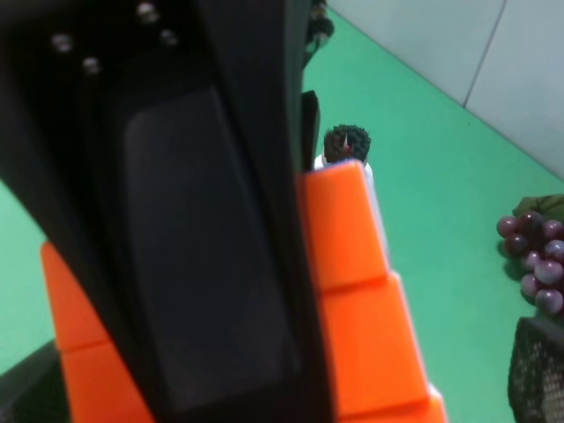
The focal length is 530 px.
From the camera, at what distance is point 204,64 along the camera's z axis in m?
0.069

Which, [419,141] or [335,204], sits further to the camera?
[419,141]

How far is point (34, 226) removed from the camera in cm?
39.8

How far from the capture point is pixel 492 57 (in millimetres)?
451

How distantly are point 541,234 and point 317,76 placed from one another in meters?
0.257

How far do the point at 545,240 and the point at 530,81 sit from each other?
5.42 inches

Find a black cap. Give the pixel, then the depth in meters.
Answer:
(345, 141), 0.273 meters

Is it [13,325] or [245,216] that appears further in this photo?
[13,325]

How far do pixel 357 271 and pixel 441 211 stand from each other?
1.216 ft

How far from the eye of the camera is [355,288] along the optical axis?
79 millimetres

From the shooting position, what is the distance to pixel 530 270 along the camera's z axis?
380mm

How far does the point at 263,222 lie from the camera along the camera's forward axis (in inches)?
2.75

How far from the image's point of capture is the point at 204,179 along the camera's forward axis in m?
0.069

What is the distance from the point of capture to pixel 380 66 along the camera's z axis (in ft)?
1.758

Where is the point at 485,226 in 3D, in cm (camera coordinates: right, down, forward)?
(16.2, 0.9, 42.1)

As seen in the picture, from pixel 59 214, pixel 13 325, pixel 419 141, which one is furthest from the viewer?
pixel 419 141

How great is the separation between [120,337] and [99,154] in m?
0.024

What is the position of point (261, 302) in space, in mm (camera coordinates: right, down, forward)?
(-3, 12, 72)
